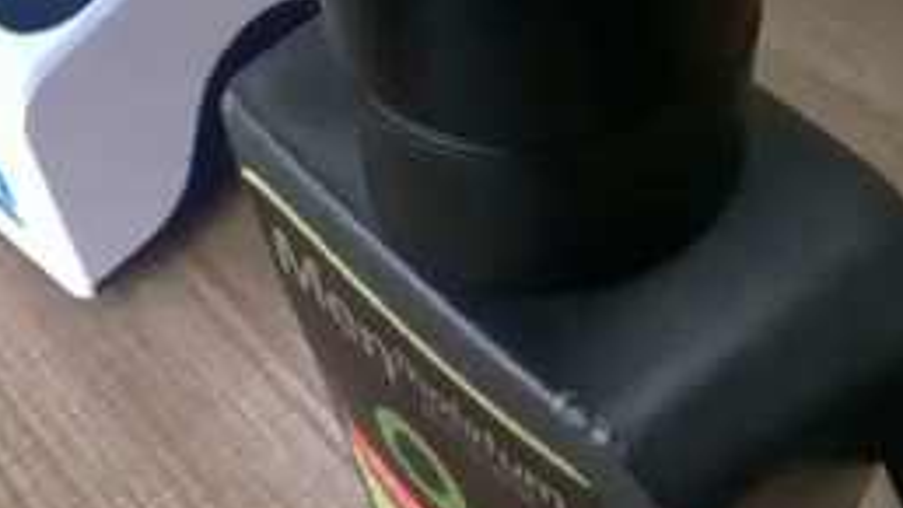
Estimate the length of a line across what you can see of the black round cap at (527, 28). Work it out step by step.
Actual span ~ 2.9 cm
Endpoints: (330, 28), (757, 28)
Apparent span = 757 - 330 = 427 px
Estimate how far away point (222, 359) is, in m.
0.218
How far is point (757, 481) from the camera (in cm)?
9.1
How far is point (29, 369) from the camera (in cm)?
22.6
